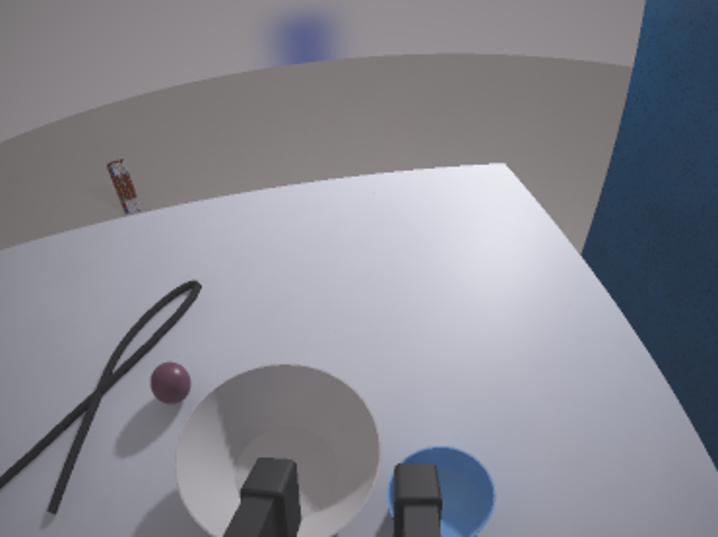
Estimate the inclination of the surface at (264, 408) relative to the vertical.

41 degrees.

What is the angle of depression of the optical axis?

41 degrees.

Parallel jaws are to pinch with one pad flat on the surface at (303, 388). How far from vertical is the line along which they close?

53 degrees.

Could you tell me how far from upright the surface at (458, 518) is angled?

90 degrees.

